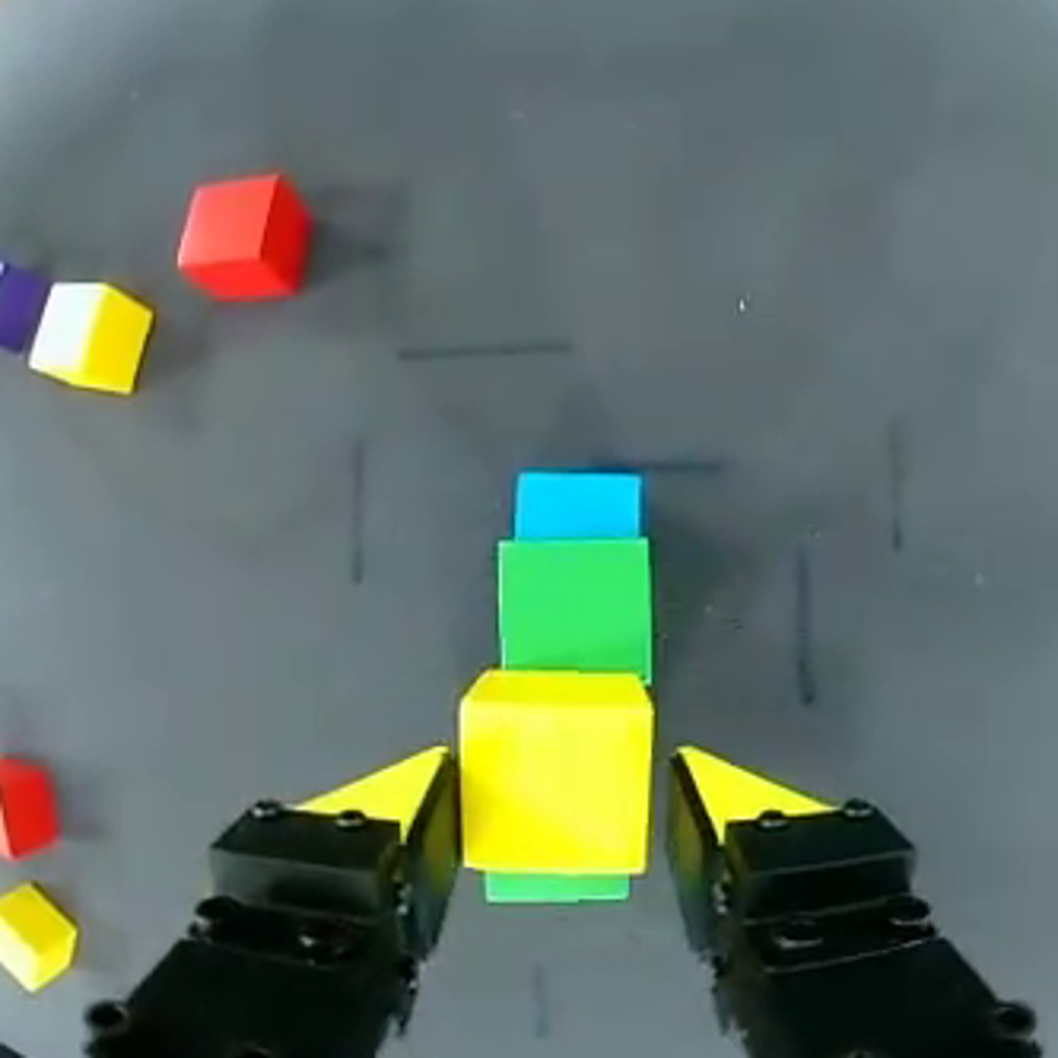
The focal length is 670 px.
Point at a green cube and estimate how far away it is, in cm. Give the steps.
Location: (576, 598)
Opposite edges: (500, 611), (649, 611)
Apparent span = 649 - 500 = 149 px
Physical span ≈ 2.9 cm
Distance = focal length × physical span / apparent span = 670 × 2.9 / 149 = 13.0 cm
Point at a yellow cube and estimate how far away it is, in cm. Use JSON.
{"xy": [554, 745], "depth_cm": 9.4}
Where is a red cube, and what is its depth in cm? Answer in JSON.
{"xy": [243, 249], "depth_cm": 16.7}
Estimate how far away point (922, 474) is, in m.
0.19
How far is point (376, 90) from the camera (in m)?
0.20
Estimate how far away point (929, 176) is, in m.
0.20
